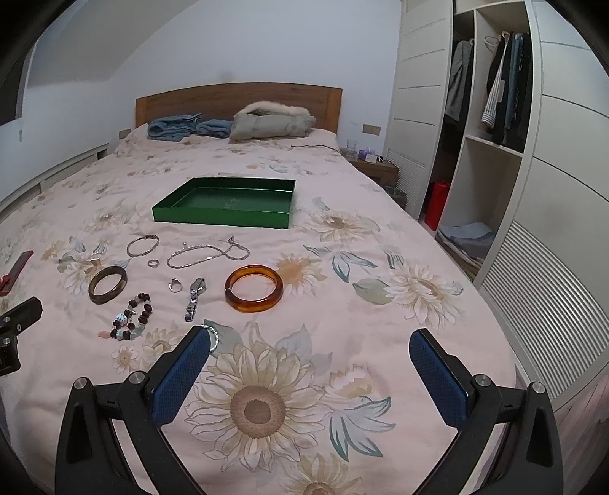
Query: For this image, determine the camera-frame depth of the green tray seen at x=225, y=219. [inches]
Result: approximately 16.7 in
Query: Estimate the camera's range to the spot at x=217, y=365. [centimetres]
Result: approximately 20.4 cm
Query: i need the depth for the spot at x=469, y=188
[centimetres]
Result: approximately 119.5 cm
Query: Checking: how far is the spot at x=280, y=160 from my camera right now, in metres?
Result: approximately 0.971 m
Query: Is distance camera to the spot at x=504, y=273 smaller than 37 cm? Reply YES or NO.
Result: NO
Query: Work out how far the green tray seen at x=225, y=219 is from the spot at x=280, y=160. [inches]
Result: approximately 25.9 in
